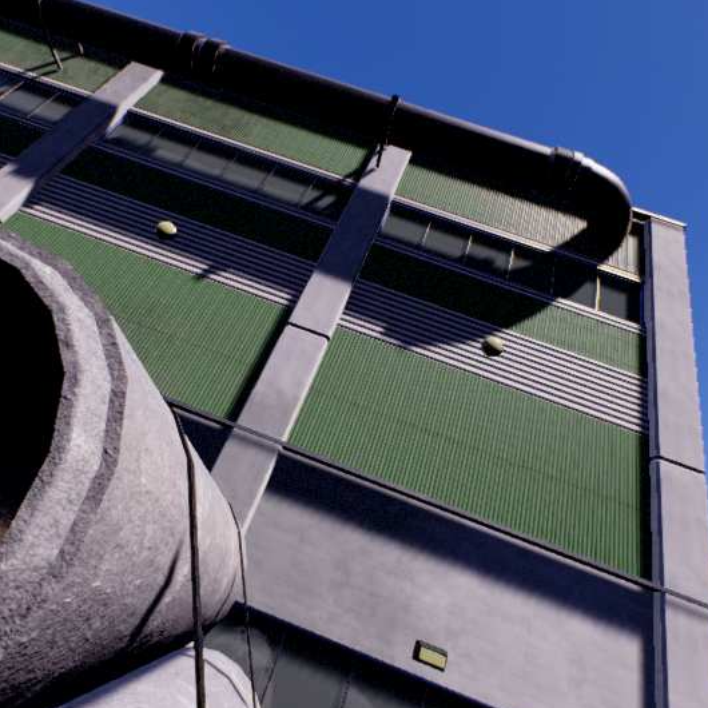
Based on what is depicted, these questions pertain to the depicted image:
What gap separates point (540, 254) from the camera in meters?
11.6

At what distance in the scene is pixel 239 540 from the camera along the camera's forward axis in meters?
5.17

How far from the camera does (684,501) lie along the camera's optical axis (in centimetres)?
832

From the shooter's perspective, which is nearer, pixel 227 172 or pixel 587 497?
pixel 587 497

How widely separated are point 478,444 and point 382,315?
345 centimetres

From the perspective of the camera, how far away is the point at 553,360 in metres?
9.82

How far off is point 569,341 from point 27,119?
15.2 m

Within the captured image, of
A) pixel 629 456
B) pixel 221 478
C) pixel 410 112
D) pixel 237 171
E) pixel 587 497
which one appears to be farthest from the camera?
pixel 237 171

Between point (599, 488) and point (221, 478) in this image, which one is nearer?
point (221, 478)

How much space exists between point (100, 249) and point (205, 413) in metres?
4.98

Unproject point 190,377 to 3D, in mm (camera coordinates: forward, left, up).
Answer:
(8377, 3255, -469)

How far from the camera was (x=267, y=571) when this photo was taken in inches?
272

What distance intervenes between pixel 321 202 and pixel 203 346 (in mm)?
5285

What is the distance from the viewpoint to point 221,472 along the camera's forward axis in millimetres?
7361

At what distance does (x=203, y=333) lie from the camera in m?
8.91

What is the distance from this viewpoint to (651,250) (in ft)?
38.9

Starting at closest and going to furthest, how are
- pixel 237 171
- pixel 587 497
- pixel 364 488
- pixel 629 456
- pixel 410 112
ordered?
pixel 364 488, pixel 587 497, pixel 629 456, pixel 410 112, pixel 237 171

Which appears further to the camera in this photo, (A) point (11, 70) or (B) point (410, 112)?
(A) point (11, 70)

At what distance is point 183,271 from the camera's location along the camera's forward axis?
9.62 meters

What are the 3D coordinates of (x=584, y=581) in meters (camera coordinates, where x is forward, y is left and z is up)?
(7.53, -4.01, -3.98)

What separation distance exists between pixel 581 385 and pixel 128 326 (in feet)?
32.2

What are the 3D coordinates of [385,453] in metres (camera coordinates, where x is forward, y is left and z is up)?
(8.17, -0.59, -1.91)

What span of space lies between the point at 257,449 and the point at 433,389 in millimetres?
3804
